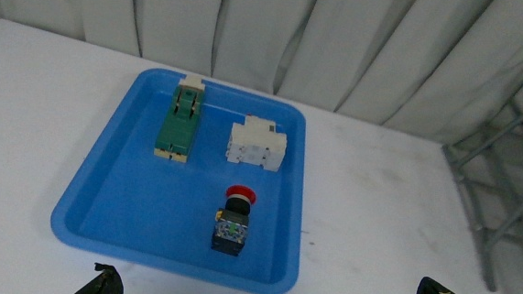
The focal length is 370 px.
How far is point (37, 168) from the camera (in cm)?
43.3
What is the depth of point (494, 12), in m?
0.449
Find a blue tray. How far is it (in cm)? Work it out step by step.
Position in the image: (135, 205)
Edges: (91, 150), (301, 205)
Size in pixels = √((301 - 91)² + (205 - 150)²) = 217 px
Actual size ≈ 25.5 cm
Depth = focal length · actual size / size in pixels = 370 · 25.5 / 217 = 43.5 cm
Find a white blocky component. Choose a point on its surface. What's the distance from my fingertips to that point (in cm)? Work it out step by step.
Where the fingertips would meet: pixel (261, 273), depth ≈ 10.2 cm
White blocky component: pixel (255, 143), depth ≈ 47.5 cm
Ahead = object depth - fingertip depth = 47.5 - 10.2 = 37.3 cm
Right of the fingertips ≈ 2.4 cm
Down from the fingertips ≈ -9.1 cm
Total distance = √(ahead² + right² + down²) = √(37.3² + 2.4² + (-9.1)²) = 38.5 cm
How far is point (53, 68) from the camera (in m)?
0.550
